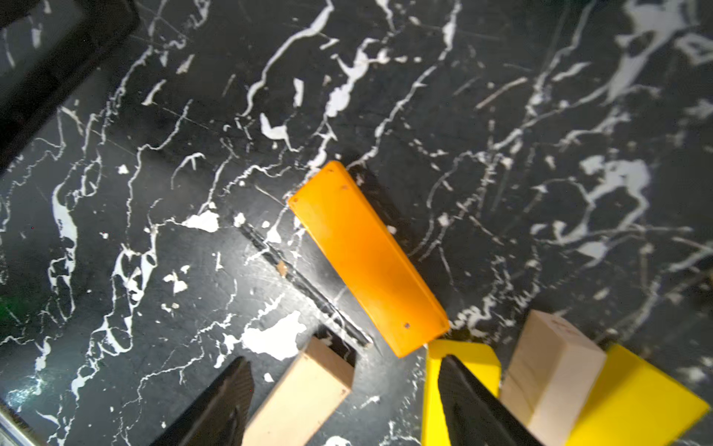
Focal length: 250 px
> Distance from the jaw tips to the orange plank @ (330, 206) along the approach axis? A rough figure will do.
About 4 cm
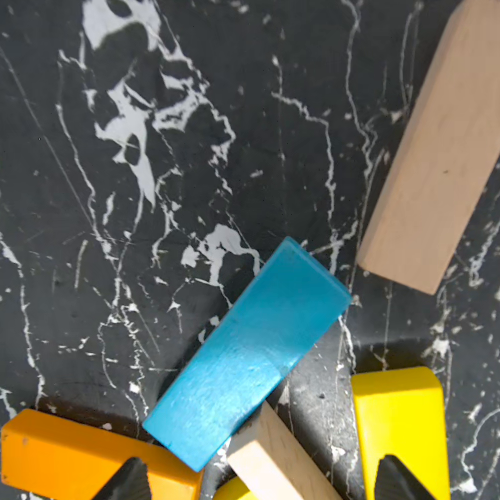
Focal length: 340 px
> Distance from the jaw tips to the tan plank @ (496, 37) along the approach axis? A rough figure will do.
About 5 cm
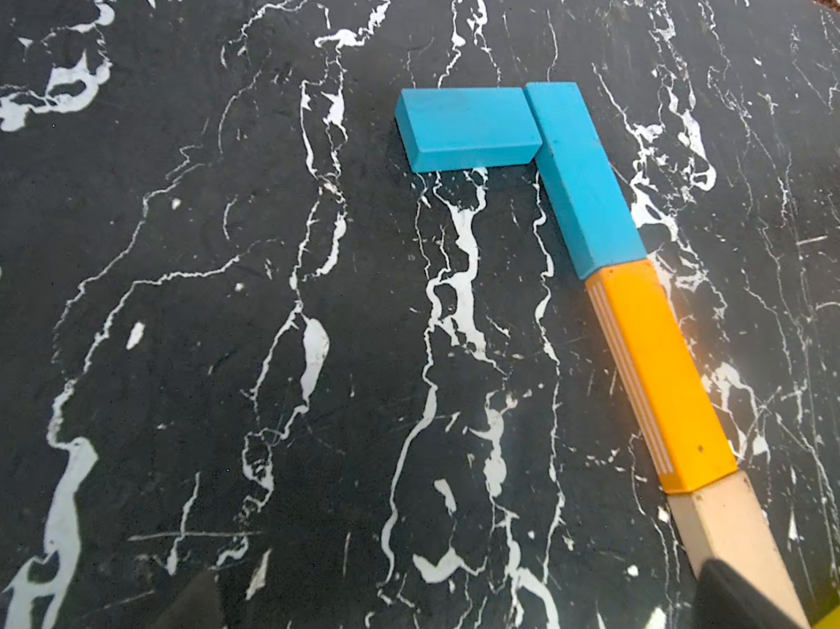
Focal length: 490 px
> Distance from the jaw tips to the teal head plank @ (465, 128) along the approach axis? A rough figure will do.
About 16 cm
